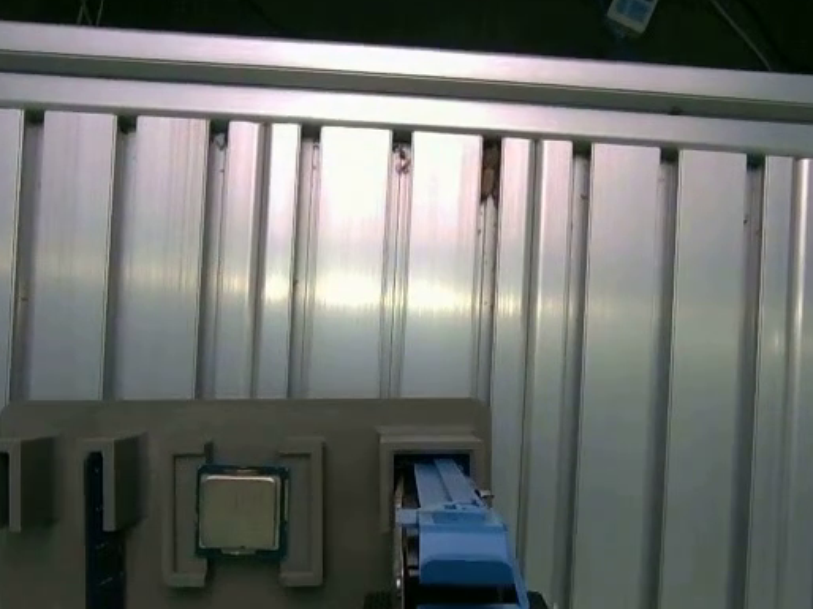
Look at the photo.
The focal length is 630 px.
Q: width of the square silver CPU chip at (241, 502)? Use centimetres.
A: Roughly 3.4 cm.
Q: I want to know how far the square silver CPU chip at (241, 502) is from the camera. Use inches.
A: I'd estimate 9.9 in.
